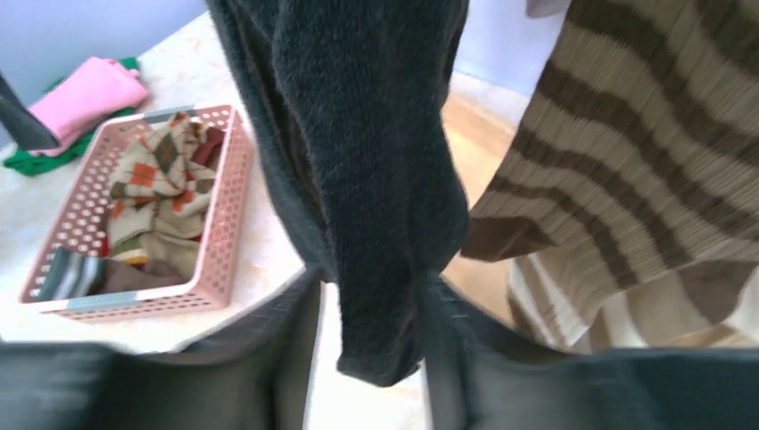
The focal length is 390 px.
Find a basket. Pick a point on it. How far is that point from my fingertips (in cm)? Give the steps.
Where the fingertips would meet: at (369, 271), depth ≈ 14.9 cm
Basket: at (204, 295), depth ≈ 41.5 cm
Ahead = object depth − fingertip depth = 41.5 − 14.9 = 26.6 cm
Right of the fingertips ≈ -18.5 cm
Down from the fingertips ≈ 6.3 cm
Straight-line distance = √(ahead² + right² + down²) = √(26.6² + (-18.5)² + 6.3²) = 33.0 cm
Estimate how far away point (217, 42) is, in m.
0.798
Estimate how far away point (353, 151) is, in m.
0.101
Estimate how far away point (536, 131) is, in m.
0.149
